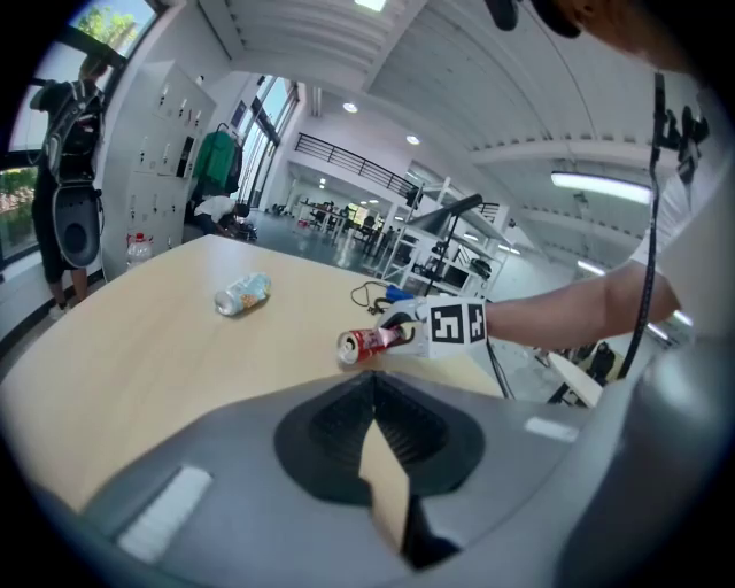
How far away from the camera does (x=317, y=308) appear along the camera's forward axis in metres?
0.46

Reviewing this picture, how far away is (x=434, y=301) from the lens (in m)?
0.26

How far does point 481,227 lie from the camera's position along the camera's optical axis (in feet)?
8.69

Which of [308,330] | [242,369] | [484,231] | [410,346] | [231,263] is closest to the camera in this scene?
[242,369]

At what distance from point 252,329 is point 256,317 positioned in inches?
1.54

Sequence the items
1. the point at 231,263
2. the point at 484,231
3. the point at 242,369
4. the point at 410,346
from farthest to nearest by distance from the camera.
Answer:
the point at 484,231, the point at 231,263, the point at 410,346, the point at 242,369

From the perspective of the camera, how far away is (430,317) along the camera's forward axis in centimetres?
25.6

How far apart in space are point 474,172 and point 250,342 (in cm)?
349.7

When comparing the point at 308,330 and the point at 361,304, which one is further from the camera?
the point at 361,304

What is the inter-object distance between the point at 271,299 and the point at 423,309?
0.36 m

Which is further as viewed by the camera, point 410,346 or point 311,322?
point 311,322

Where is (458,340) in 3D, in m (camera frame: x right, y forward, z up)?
(0.132, 0.230, -0.082)

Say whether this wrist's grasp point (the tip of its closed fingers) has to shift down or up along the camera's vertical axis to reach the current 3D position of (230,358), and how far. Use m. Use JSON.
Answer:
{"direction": "down", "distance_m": 0.063}

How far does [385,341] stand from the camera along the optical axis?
32.5 cm

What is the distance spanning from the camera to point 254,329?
0.970ft

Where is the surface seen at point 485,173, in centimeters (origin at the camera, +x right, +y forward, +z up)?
(201.2, 235.3, 192.2)

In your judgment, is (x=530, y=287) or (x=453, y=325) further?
(x=530, y=287)

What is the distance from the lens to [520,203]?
2.71 metres

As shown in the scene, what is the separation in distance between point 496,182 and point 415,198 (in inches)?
68.36

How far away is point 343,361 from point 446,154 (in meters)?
3.08

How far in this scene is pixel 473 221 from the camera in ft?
8.21

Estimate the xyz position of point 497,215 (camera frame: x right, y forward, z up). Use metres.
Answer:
(2.628, 2.908, 1.420)

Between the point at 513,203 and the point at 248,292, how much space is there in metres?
4.31

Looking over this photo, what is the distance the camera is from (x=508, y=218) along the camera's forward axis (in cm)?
280.3

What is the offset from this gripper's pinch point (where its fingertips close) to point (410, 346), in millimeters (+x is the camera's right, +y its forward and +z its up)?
(65, 177, -54)

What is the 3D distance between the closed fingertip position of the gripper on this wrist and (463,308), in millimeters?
185

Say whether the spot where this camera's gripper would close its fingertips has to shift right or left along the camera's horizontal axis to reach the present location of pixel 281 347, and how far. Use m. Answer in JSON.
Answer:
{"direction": "left", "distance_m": 0.167}
